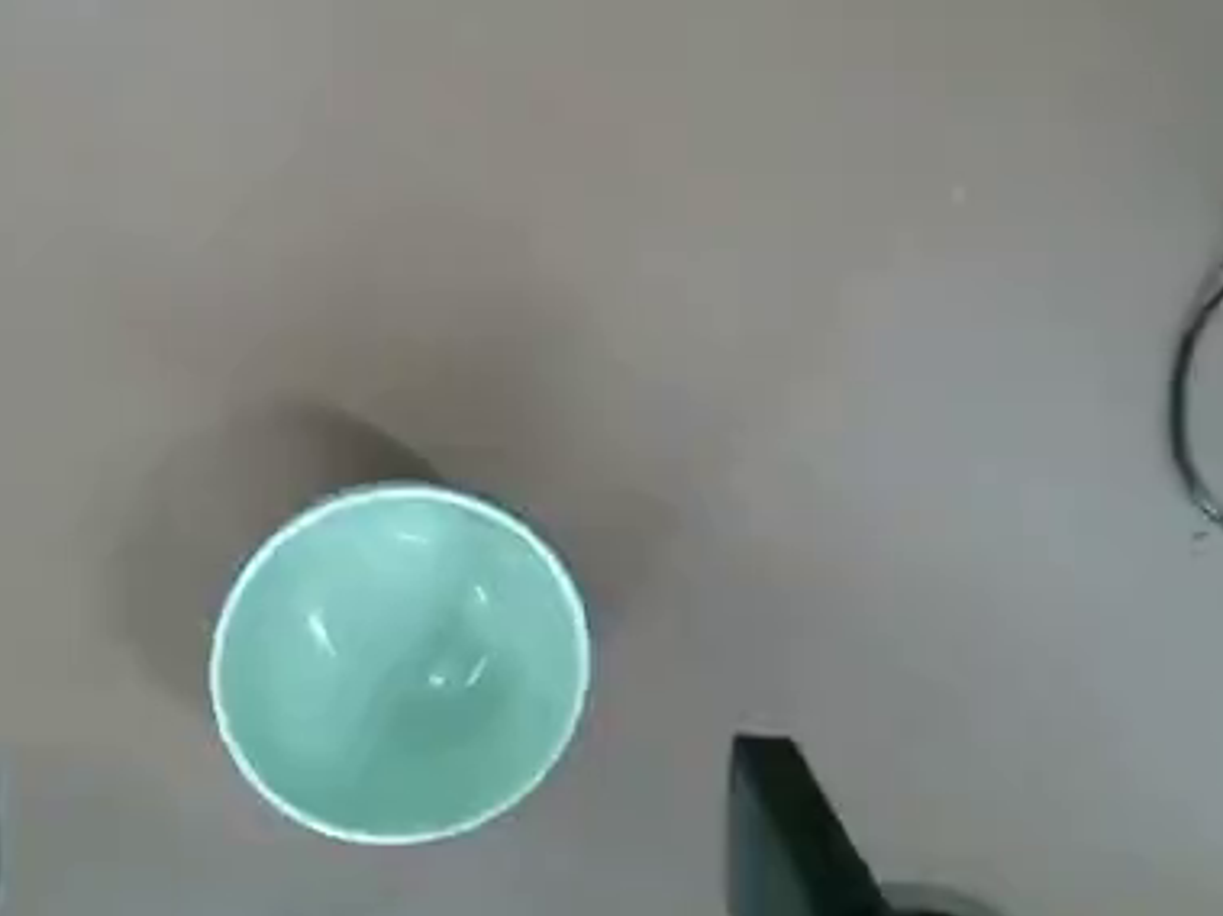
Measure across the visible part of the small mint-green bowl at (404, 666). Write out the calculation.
Physical size: about 12.2 cm
Edges: (211, 662), (588, 662)
Size in the image = 588 - 211 = 377 px
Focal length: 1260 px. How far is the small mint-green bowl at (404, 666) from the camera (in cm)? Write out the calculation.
Depth = focal length * physical size / size in the image = 1260 * 12.2 / 377 = 40.8 cm
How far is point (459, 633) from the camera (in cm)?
43.6
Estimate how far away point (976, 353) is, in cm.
45.9
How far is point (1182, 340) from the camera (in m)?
0.468
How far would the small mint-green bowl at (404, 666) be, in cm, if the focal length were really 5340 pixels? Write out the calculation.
Depth = focal length * physical size / size in the image = 5340 * 12.2 / 377 = 172.8 cm
